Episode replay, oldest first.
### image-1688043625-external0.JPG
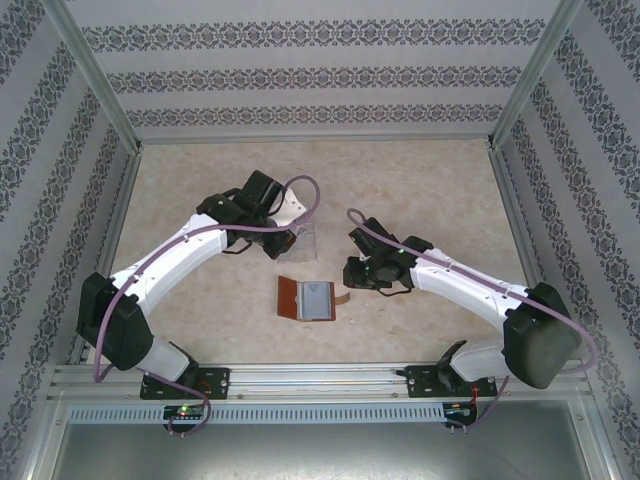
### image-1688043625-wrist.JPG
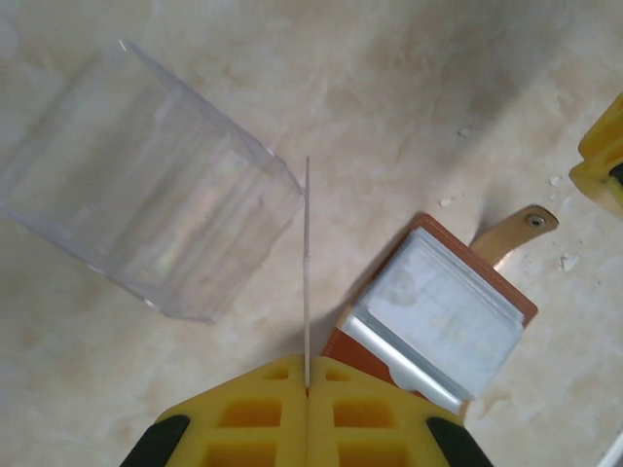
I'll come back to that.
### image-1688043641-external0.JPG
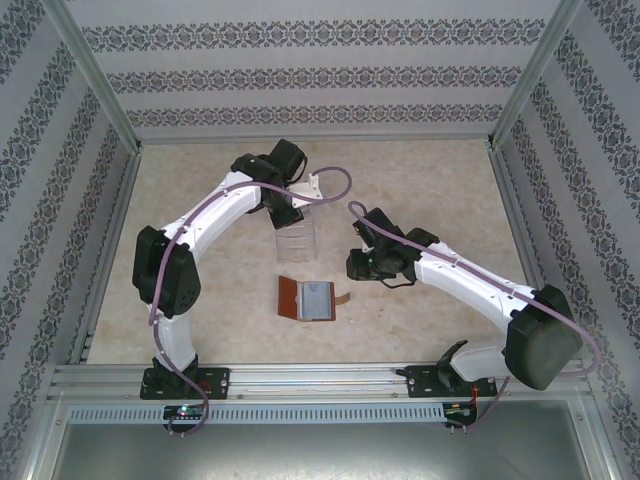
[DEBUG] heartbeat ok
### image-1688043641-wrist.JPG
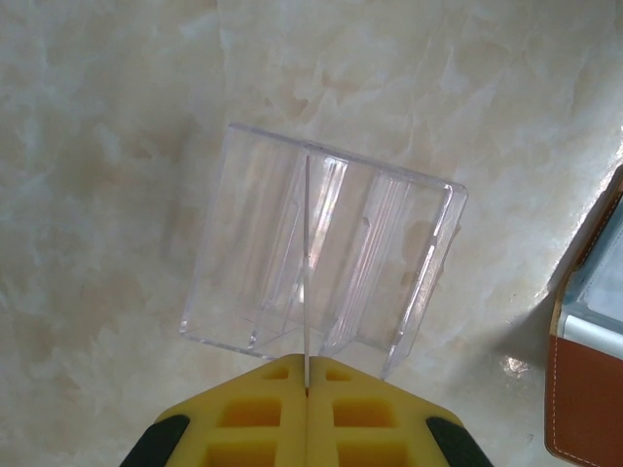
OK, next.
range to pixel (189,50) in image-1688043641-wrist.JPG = 22.0 centimetres
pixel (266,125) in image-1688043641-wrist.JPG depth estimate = 22.0 centimetres
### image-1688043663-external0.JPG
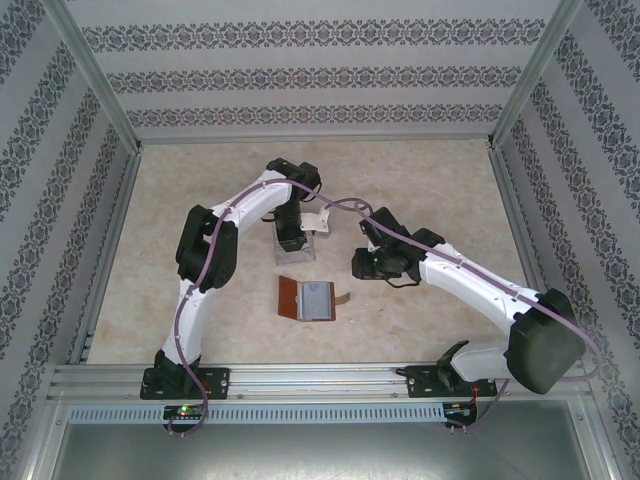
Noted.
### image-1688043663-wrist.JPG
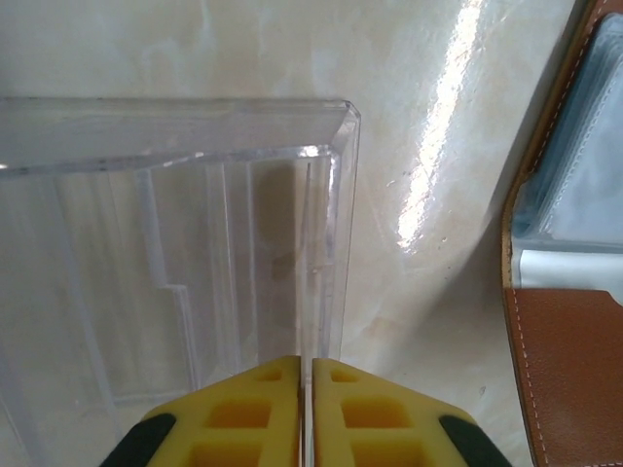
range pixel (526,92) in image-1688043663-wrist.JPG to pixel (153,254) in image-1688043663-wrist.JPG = 12.7 centimetres
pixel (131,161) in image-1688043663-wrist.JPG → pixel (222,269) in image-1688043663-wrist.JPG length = 4.3 centimetres
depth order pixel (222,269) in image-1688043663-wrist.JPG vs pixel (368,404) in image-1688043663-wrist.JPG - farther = pixel (222,269) in image-1688043663-wrist.JPG
